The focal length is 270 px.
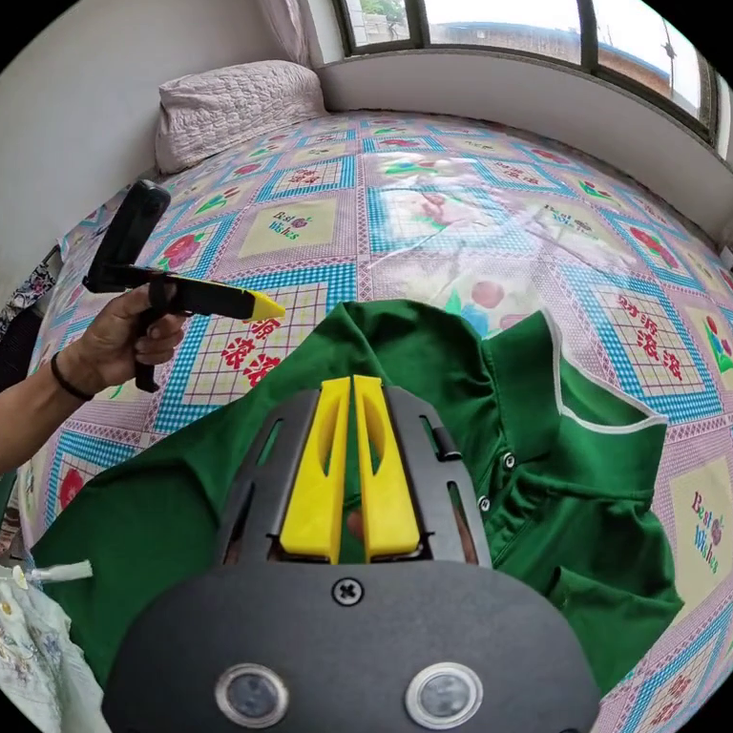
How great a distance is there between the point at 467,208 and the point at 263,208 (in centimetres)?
45.7

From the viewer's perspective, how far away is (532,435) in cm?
21.8

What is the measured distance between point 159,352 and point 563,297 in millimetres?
489

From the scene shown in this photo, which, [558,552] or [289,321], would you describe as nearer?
[558,552]

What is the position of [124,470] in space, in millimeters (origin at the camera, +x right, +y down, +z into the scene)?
(-298, 122, 230)

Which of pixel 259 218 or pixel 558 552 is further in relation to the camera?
pixel 259 218

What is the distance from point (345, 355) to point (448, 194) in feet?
1.495

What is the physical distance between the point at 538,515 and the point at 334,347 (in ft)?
0.853

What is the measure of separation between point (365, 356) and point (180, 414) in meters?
0.240

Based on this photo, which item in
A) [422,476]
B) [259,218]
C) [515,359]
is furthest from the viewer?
[259,218]

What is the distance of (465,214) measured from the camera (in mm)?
440

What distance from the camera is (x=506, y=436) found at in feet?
0.722

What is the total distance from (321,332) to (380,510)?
0.260 metres

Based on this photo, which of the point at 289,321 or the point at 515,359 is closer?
the point at 515,359

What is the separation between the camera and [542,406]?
0.223m

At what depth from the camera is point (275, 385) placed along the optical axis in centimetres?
27.2

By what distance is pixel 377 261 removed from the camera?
1.253 feet

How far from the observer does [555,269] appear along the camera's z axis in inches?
13.51

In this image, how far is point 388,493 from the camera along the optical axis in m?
0.069

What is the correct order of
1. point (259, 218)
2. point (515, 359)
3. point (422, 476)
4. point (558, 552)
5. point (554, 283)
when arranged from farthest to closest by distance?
point (259, 218) → point (554, 283) → point (515, 359) → point (558, 552) → point (422, 476)

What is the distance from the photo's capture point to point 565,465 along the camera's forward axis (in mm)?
188

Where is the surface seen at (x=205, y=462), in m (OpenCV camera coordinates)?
(-0.161, 0.094, 0.227)

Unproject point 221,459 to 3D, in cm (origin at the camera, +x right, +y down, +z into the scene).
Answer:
(-14.2, 8.9, 22.9)
